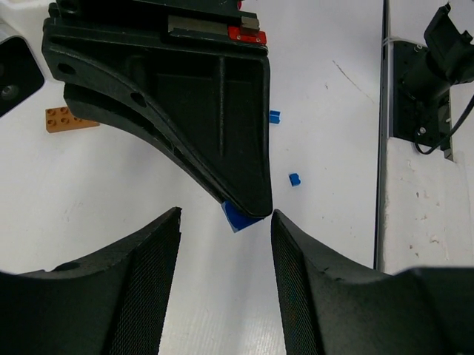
Operator: Along the gripper's pointing direction, how far is the fingertip plane from the tiny blue lego seen at x=295, y=180? Roughly is fine.
Robot: 0.17m
Operator: To get my fingers lined up with the tiny blue lego seen at x=295, y=180, which way and how far do I move sideways? Roughly is fine.
Robot: right 0.08m
